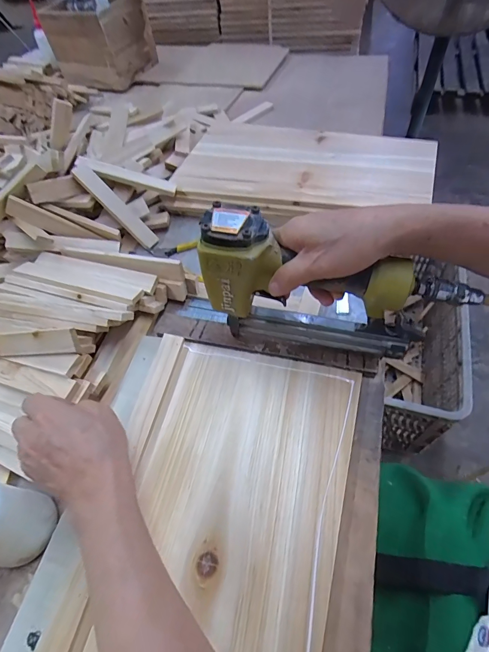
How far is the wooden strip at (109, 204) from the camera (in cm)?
55.4
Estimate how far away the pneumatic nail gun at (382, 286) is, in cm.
34.5
